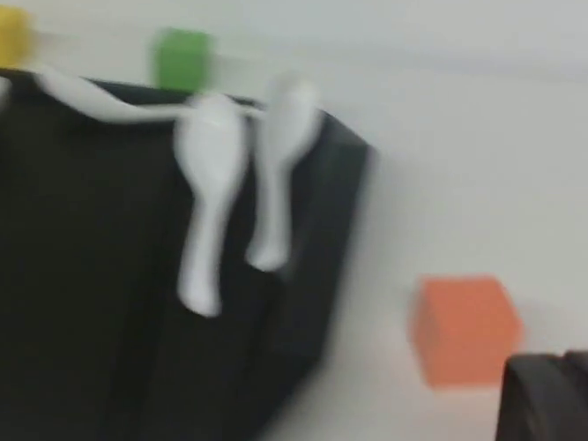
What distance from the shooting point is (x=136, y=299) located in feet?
1.249

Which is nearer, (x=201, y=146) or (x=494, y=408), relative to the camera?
(x=494, y=408)

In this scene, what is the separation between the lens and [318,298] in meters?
0.361

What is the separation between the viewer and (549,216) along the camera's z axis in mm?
465

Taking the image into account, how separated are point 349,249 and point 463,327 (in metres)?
0.074

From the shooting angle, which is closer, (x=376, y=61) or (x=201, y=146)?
(x=201, y=146)

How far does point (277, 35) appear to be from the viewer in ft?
2.045

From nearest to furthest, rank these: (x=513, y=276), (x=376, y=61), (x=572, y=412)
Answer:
1. (x=572, y=412)
2. (x=513, y=276)
3. (x=376, y=61)

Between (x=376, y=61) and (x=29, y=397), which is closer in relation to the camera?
(x=29, y=397)

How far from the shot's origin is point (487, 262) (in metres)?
0.429

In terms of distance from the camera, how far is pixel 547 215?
46.5cm

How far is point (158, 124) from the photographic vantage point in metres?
0.508

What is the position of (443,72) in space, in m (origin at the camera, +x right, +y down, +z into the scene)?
(0.110, -0.109, 0.601)

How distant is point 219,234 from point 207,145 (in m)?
0.065

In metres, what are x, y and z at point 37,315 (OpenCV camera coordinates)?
(-0.121, 0.045, 0.369)

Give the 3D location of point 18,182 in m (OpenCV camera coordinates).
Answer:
(-0.160, -0.022, 0.452)

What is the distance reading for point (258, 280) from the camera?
399 mm

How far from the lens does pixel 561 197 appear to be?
0.480m

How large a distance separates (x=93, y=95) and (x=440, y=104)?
9.31 inches

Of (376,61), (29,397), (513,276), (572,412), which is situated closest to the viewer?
(572,412)

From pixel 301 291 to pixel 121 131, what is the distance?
198 mm

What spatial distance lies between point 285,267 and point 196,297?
0.164 feet

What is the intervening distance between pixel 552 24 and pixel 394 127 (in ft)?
0.503
